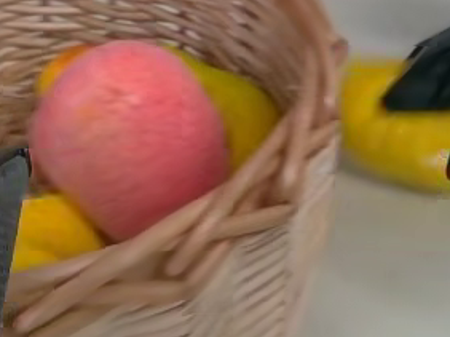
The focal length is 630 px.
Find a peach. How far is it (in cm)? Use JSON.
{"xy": [126, 131], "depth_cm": 19.3}
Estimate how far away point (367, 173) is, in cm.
26.5
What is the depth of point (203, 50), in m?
0.266
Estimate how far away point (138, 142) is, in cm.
19.2
